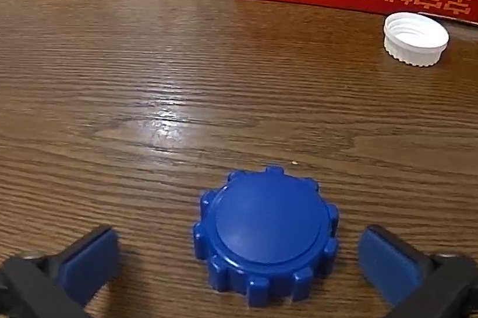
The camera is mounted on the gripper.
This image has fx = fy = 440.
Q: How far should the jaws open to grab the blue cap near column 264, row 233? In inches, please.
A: About 1.9 in across.
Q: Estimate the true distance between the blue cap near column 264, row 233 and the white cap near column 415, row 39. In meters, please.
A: Approximately 0.162 m.
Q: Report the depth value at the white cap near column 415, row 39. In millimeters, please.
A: Depth: 242 mm.
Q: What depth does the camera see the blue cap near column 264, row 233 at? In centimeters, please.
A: That's 14.5 cm.
